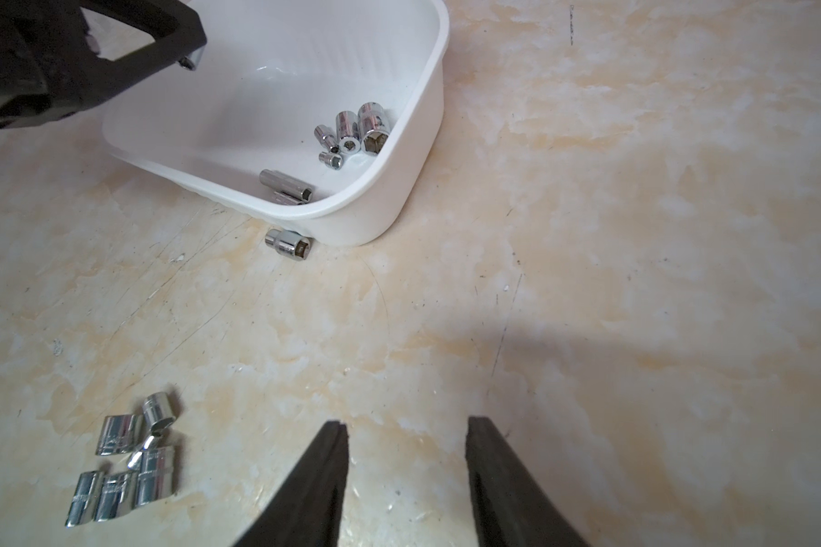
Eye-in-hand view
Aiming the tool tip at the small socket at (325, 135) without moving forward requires 6 cm to the left and 7 cm up.
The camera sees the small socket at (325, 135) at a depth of 24 cm.
